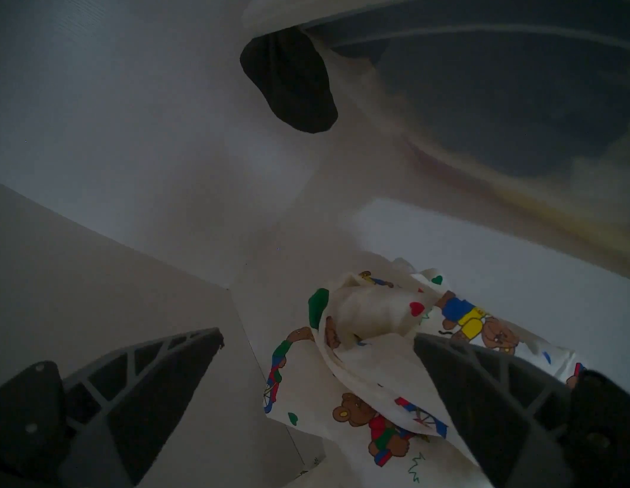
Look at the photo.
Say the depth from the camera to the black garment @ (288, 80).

Approx. 8.7 in.

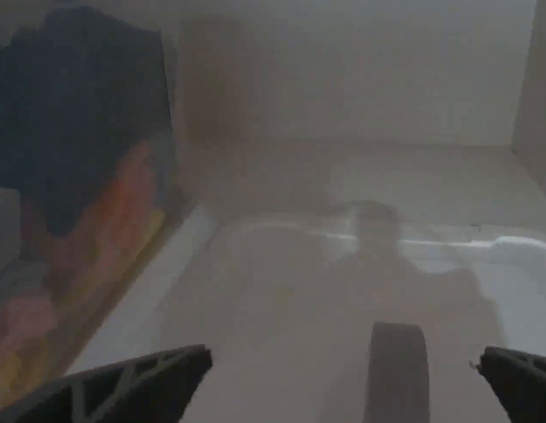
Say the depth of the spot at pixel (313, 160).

Approx. 20.1 in.

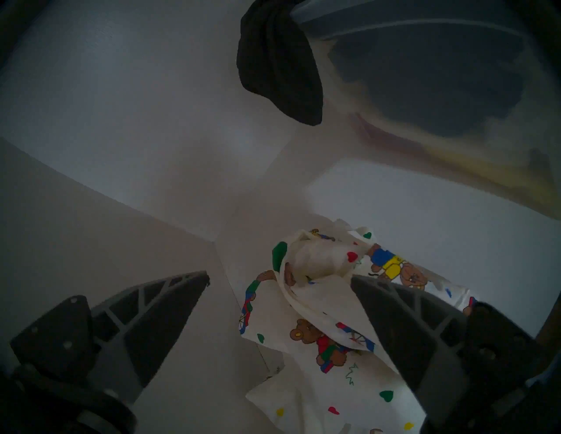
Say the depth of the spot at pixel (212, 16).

Approx. 12.2 in.

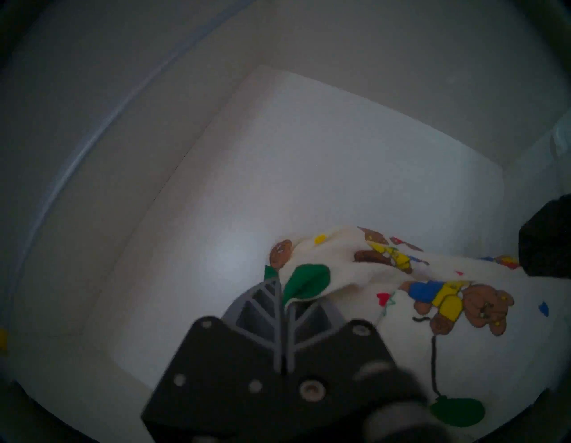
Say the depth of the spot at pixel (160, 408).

Approx. 1.7 in.

